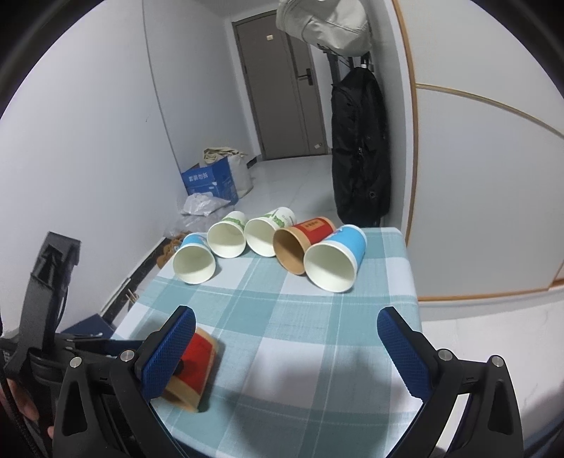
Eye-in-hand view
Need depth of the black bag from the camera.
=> Approximately 46.7cm.
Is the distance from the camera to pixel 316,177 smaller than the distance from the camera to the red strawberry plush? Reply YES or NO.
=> No red strawberry plush in view, so I can't say.
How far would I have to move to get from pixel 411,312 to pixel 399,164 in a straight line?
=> Best guess: 31.9cm.
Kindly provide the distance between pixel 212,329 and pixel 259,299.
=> I get 7.7cm.
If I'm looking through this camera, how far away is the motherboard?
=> I can't spot any motherboard.
